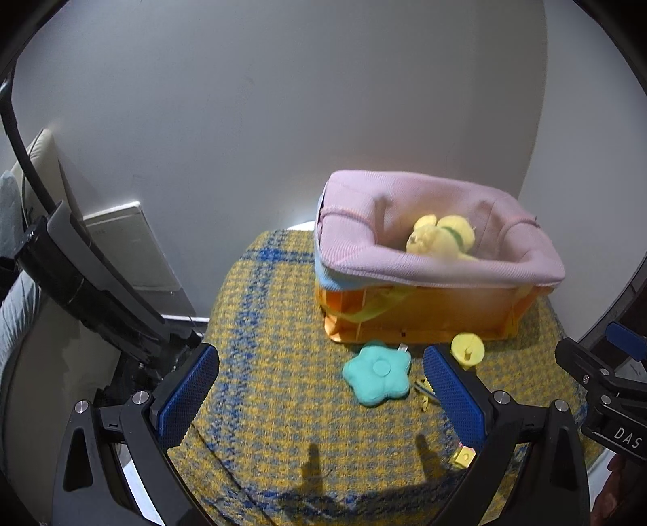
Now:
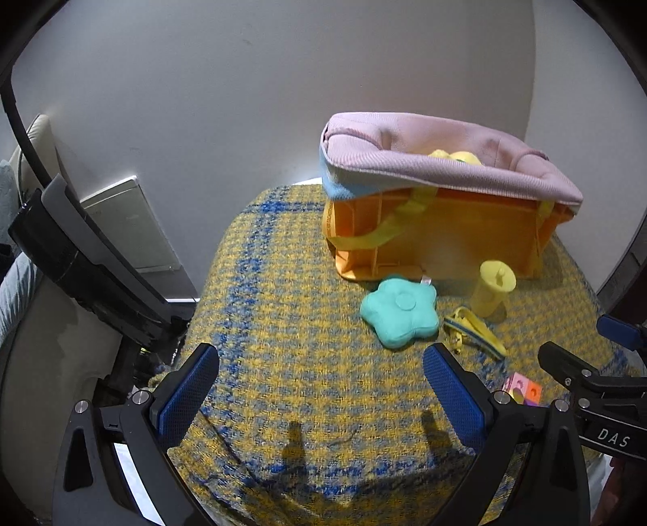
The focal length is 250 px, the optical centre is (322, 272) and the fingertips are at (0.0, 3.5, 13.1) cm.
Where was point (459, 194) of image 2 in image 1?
[437, 288]
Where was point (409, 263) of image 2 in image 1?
[390, 328]
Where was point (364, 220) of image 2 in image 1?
[350, 301]
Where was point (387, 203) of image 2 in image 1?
[371, 291]
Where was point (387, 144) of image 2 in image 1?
[380, 212]
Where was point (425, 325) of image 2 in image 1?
[396, 389]
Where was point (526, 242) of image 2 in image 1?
[503, 312]
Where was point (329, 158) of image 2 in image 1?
[321, 253]
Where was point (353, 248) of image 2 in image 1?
[340, 317]
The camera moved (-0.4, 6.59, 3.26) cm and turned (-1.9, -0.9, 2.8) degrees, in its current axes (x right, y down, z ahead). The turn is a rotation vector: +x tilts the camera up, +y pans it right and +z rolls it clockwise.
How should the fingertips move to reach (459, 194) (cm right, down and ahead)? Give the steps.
Match in image 1: (437, 288)
Lens distortion: too large to triangulate
Depth by eye ≈ 19.0 cm
Right of the camera ≈ 12.2 cm
Down from the camera ≈ -6.9 cm
Offset = (right, down, depth) − fingertips = (12.2, -6.9, 19.0) − (0.0, 3.5, 13.1) = (12.2, -10.4, 5.9) cm
Between the fingers? no
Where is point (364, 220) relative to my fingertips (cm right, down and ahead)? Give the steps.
Match in image 1: (350, 301)
Lens distortion: small
Without the rotation = (350, 301) rotated by (1.9, 0.9, -2.8) degrees = (355, 291)
Parallax in y = 291 − 220 = 71 px
Pixels from centre = 291 − 272 = 19 px
Depth = (focal length × move down − pixels from centre × move ahead) / parallax = (250 × 6.59 − 19 × 3.26) / 71 = (1647.5 − 61.94) / 71 = 1585.56 / 71 = 22.3 cm
Right of the camera = (x − centre x) × depth / focal length = (364 − 322) × 22.3 / 250 = 3.7 cm
Down from the camera = (y − centre y) × depth / focal length = (220 − 272) × 22.3 / 250 = -4.6 cm
Offset = (right, down, depth) − fingertips = (3.7, -4.6, 22.3) − (0.0, 3.5, 13.1) = (3.7, -8.1, 9.2) cm
Between the fingers? no
